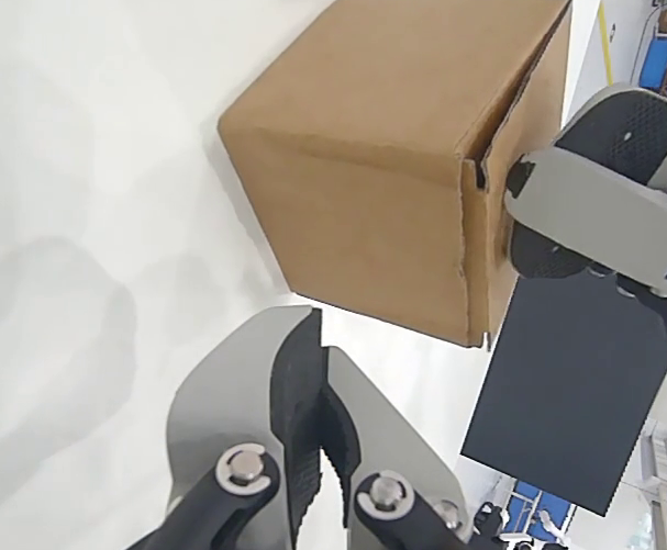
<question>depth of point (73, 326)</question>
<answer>142 millimeters.</answer>
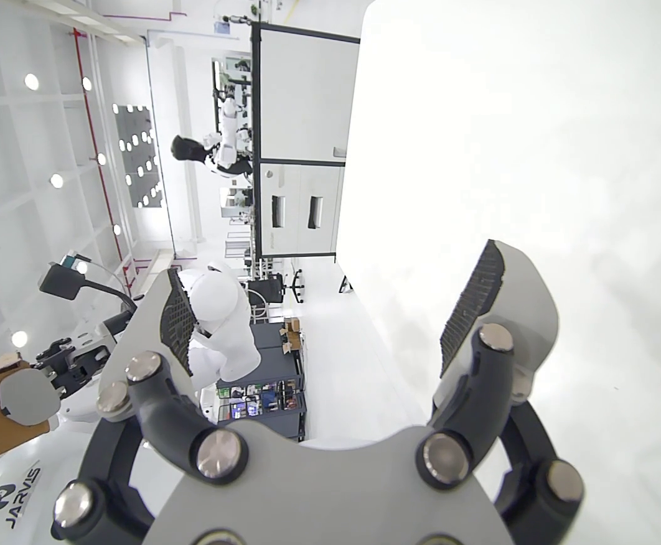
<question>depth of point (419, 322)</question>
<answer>445 millimeters.</answer>
